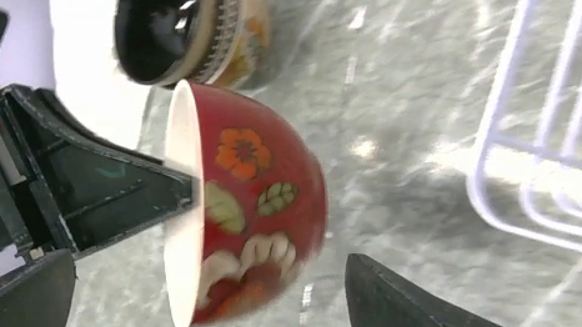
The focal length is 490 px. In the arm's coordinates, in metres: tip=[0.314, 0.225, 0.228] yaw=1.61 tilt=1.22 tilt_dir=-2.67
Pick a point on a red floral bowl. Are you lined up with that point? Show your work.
Red floral bowl: at (235, 250)
Going straight down, the gripper lands at: (492, 270)
Offset right in the image ≈ -0.024 m
Offset up in the image ≈ 0.007 m
Image right, in the arm's axes = (cos(yaw), sin(yaw)) = (cos(1.61), sin(1.61)) = (-0.039, 0.999)
Image up, in the arm's axes = (-sin(yaw), cos(yaw)) = (-0.999, -0.039)
Move = offset right · image right + offset up · image up = -0.024 · (-0.039, 0.999) + 0.007 · (-0.999, -0.039) = (-0.006, -0.024) m
Goal = tip + move = (0.314, 0.225) + (-0.006, -0.024) = (0.308, 0.201) m
Length of the move = √((-0.006)² + (-0.024)²) = 0.025 m
Lined up (within 0.02 m)? 0.025 ≥ 0.02, so no
